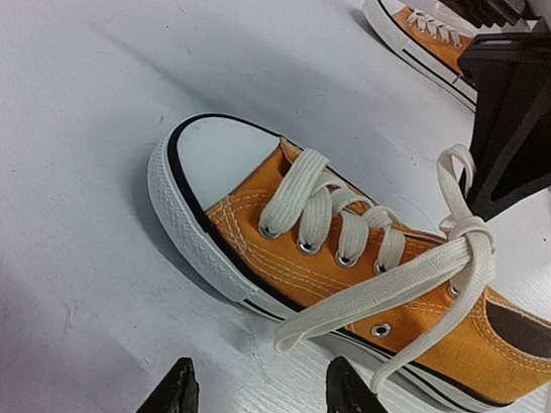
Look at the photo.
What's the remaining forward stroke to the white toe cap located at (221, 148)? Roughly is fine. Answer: Only counting the approach direction, the white toe cap located at (221, 148) is forward of the fingertip plane by 0.08 meters.
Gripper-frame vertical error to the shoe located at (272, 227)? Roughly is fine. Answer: For the arm to point straight at the shoe located at (272, 227), its up/down shift in the tool frame is 0.02 meters up.
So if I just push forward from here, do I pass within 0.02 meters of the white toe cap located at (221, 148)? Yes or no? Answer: No.
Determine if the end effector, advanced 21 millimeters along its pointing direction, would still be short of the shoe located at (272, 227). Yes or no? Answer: Yes.
